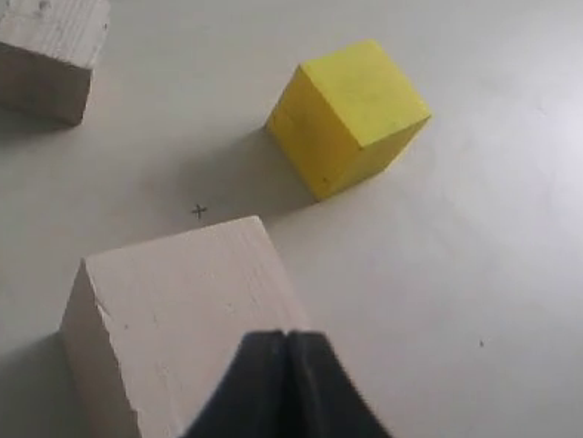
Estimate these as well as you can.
How far apart, point to point, are the spot at pixel <275, 265> and the spot at pixel <403, 412>? I need it in inches. Reply in plain English.

~5 in

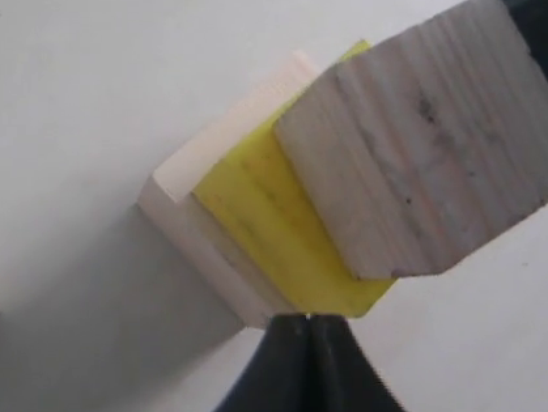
How far apart, point to point, are the spot at pixel <365, 196> and the spot at pixel <32, 266>? I need it in inches. Reply in plain English.

~8 in

